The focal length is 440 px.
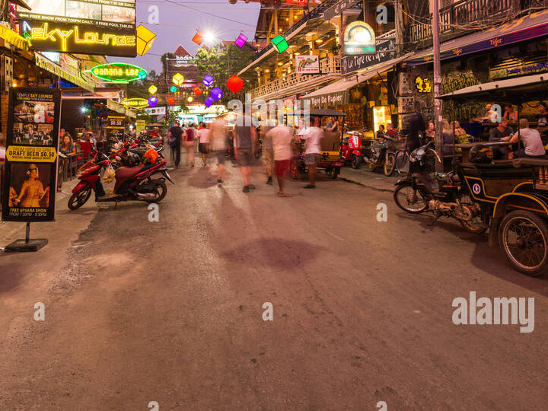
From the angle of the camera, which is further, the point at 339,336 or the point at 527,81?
the point at 527,81

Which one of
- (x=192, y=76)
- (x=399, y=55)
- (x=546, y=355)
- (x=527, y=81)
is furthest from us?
(x=192, y=76)

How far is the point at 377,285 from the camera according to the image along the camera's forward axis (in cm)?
494

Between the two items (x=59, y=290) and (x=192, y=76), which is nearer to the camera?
(x=59, y=290)

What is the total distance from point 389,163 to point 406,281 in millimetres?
10728

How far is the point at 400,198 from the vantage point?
30.2 feet

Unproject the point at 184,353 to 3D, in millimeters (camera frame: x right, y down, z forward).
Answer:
(-675, 1089, 3487)

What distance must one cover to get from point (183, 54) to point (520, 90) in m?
60.9

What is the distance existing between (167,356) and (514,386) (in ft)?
7.78

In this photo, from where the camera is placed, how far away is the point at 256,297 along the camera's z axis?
181 inches

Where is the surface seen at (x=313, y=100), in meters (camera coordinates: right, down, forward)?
(2.23, -6.05, 24.75)

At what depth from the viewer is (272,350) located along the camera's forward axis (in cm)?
352

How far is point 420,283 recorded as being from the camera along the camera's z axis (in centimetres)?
502

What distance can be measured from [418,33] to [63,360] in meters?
17.5

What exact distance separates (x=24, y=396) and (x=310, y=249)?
13.1 ft

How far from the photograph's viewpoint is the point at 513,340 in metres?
3.66

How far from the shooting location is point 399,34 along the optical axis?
17.1m

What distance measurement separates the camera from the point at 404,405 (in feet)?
9.21

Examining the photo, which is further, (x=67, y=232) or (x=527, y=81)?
(x=67, y=232)

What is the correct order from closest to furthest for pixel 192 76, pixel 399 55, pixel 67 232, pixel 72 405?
pixel 72 405 → pixel 67 232 → pixel 399 55 → pixel 192 76

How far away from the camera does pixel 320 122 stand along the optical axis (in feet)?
60.6

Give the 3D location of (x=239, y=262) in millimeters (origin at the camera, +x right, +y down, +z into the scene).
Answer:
(-447, 695, 5794)

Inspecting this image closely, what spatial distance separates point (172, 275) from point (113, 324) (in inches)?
51.6
